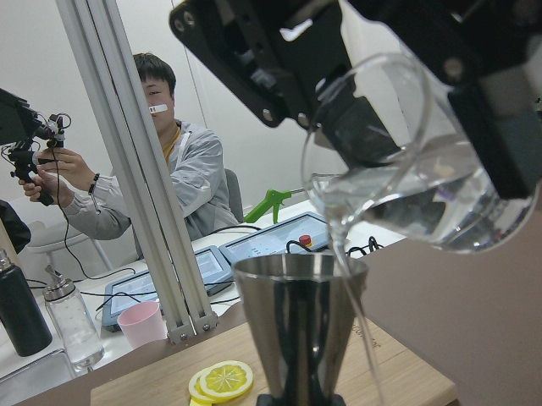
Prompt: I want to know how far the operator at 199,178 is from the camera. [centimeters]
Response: 127.9 cm

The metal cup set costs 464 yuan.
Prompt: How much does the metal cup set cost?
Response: 464 yuan

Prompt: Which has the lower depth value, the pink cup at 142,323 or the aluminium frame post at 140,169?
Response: the aluminium frame post

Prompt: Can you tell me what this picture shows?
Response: A black gripper tips a glass container of clear liquid over a shiny metal cup near some yellow slices on a wooden board, while a person in a light jacket holds a device in the background.

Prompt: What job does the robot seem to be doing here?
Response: It seems to be pouring clear liquid from a glass container toward a metal cup.

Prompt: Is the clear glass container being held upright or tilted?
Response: It is tilted over on its side so that the liquid runs out.

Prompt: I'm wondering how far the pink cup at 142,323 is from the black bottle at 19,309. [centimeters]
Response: 31.2 cm

